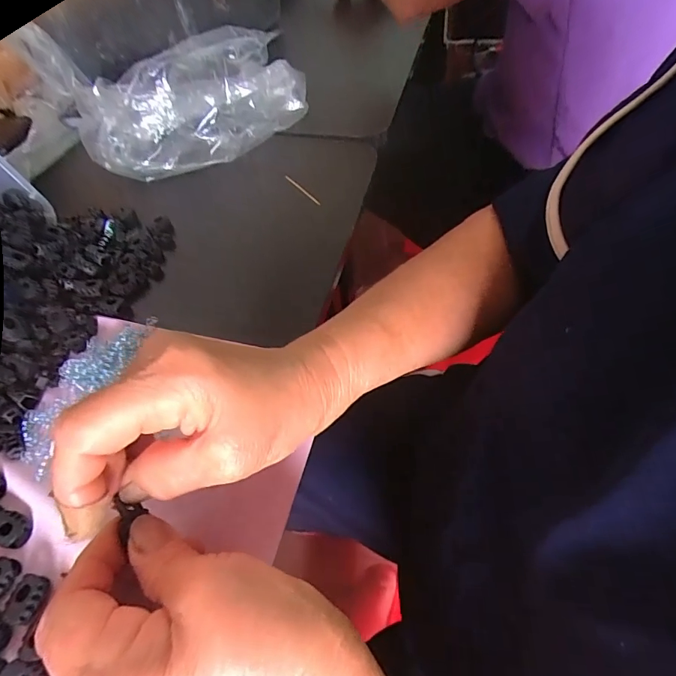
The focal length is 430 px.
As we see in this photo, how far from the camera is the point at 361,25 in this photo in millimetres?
701

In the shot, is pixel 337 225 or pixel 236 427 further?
pixel 337 225

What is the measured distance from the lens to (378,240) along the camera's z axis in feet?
3.80

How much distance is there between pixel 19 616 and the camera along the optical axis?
0.21 m

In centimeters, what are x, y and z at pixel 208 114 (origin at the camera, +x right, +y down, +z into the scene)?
(-12.7, -22.0, 42.7)

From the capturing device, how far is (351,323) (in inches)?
9.80

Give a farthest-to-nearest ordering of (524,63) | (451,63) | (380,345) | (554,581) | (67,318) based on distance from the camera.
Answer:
1. (451,63)
2. (524,63)
3. (67,318)
4. (380,345)
5. (554,581)

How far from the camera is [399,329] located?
0.26m

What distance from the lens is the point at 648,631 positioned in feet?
0.46

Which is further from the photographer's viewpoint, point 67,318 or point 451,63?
point 451,63

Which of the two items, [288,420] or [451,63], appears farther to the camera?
[451,63]

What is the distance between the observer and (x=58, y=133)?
1.595 feet

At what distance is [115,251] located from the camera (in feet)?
1.20

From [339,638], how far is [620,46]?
2.224 ft

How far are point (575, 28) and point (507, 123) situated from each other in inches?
5.41

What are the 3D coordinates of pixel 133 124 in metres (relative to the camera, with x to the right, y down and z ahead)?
(-0.195, -0.204, 0.414)

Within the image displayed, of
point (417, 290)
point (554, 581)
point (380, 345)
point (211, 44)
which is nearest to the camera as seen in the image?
point (554, 581)

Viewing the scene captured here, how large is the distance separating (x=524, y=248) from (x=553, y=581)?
0.19 m

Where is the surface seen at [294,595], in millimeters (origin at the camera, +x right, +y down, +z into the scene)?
(-17, 100, 168)

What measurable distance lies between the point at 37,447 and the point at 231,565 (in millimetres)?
177

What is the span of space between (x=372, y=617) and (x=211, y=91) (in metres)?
0.74

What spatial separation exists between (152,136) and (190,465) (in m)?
0.36

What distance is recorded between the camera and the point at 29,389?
28.7 cm
